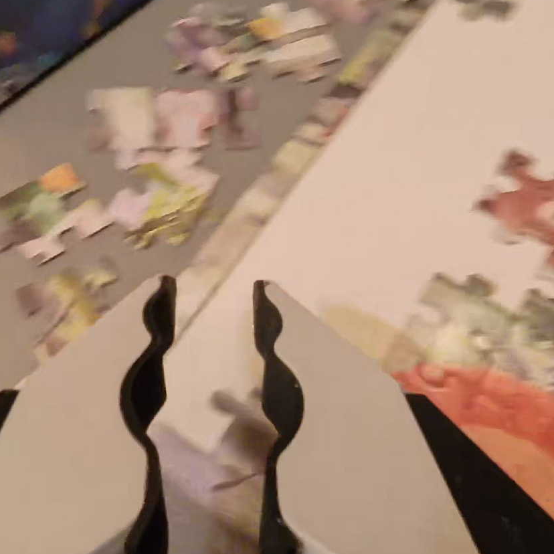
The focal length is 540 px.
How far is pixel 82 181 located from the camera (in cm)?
20.8

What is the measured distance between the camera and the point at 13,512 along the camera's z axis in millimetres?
67

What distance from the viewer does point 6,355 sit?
0.171 meters

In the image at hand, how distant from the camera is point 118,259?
19.4cm

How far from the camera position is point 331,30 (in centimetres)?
26.3

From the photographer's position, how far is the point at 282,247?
20.4cm

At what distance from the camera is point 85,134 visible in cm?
22.0

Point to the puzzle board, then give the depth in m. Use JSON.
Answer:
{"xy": [380, 188], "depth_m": 0.222}

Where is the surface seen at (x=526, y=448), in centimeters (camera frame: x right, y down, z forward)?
(7.9, 5.7, 17.7)

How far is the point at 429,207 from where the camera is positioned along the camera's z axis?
22.0 cm
